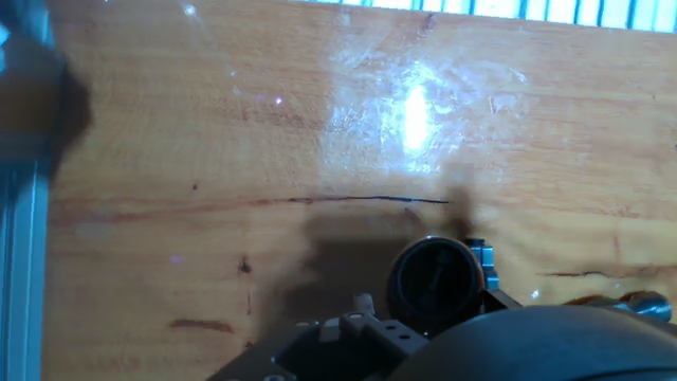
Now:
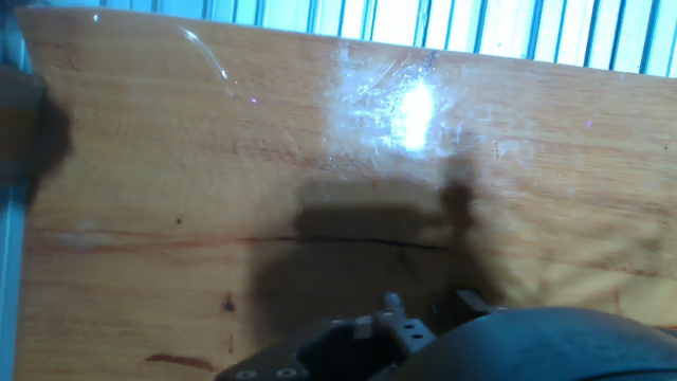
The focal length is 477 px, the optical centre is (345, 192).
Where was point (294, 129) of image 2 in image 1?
[301, 94]
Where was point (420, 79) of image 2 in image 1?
[419, 41]
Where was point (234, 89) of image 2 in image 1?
[243, 57]
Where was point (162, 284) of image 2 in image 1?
[181, 247]
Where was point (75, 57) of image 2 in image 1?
[93, 35]
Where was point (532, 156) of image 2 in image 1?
[528, 109]
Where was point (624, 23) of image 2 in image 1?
out of view
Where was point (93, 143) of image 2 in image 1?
[112, 115]
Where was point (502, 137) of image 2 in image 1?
[498, 92]
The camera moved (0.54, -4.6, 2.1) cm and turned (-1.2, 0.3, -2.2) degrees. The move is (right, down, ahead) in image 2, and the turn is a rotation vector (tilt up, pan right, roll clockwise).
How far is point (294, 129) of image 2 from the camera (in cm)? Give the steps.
Match in image 1: (301, 94)
Lens distortion: small
Corrected for the turn = (301, 94) rotated by (1.2, -0.3, 2.2) degrees = (302, 82)
Disparity in y = 82 − 129 = -47 px
Pixels from centre = 82 − 192 = -110 px
Depth = (focal length × move down − pixels from centre × move ahead) / disparity = (477 × (-4.6) − (-110) × 2.1) / (-47) = (-2194.2 − (-231)) / (-47) = -1963.2 / (-47) = 41.8 cm
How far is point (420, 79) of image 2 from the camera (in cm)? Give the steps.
Match in image 1: (419, 41)
Lens distortion: small
Corrected for the turn = (419, 41) rotated by (1.2, -0.3, 2.2) degrees = (423, 33)
Disparity in y = 33 − 79 = -46 px
Pixels from centre = 33 − 192 = -159 px
Depth = (focal length × move down − pixels from centre × move ahead) / disparity = (477 × (-4.6) − (-159) × 2.1) / (-46) = (-2194.2 − (-333.9)) / (-46) = -1860.3 / (-46) = 40.4 cm
